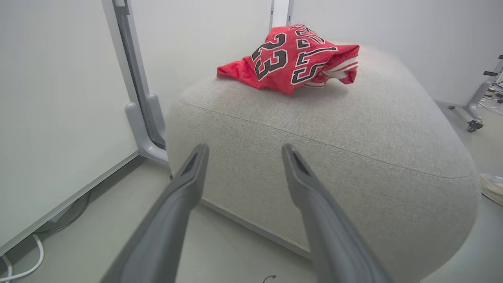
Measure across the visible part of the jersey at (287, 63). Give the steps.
Physical size ≈ 13.3 cm
Edge pixels: (282, 93), (296, 24)
Apparent size = √((296 − 282)² + (93 − 24)²) = 70 px
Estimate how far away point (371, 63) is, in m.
0.56
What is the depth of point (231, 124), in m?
0.33
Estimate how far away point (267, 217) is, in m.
0.37
